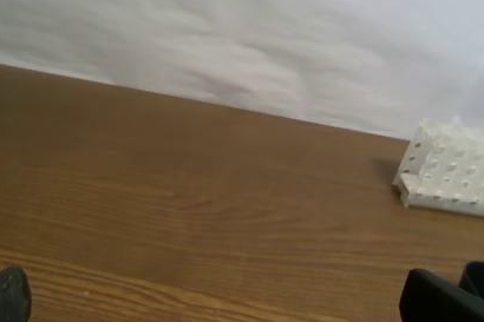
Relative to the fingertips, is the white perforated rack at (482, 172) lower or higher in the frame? higher
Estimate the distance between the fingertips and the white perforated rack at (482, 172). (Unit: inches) 17.6
